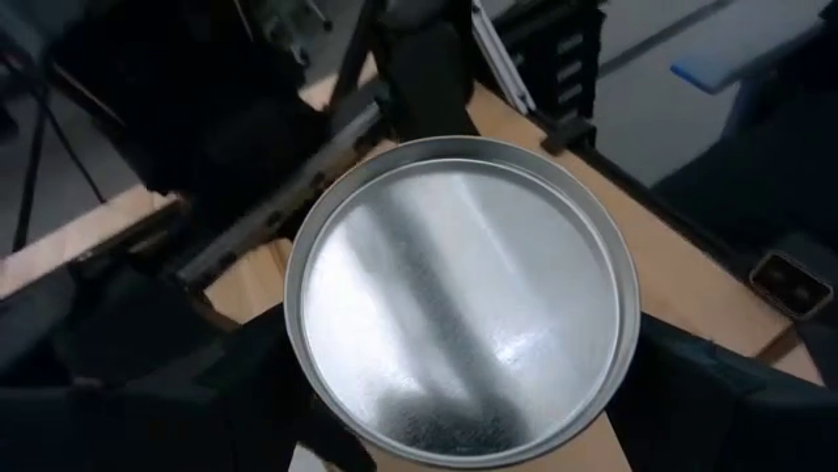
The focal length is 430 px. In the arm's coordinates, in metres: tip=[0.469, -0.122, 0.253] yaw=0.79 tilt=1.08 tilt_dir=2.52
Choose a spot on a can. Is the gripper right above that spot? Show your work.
Can: pixel (460, 302)
Spot straight below the gripper: (461, 313)
Offset right in the picture ≈ 0.004 m
Offset up in the picture ≈ -0.013 m (measured in the arm's xy plane; from this camera angle, the point appears above the landing spot)
Picture right, in the arm's axes = (cos(yaw), sin(yaw)) = (cos(0.79), sin(0.79)) = (0.704, 0.710)
Picture up, in the arm's axes = (-sin(yaw), cos(yaw)) = (-0.710, 0.704)
Move = offset right × picture right + offset up × picture up = 0.004 × (0.704, 0.710) + (-0.013) × (-0.710, 0.704) = (0.012, -0.006) m
Goal = tip + move = (0.469, -0.122) + (0.012, -0.006) = (0.481, -0.128) m
Length of the move = √(0.012² + (-0.006)²) = 0.013 m
Lined up (within 0.02 m)? 0.013 < 0.02, so yes
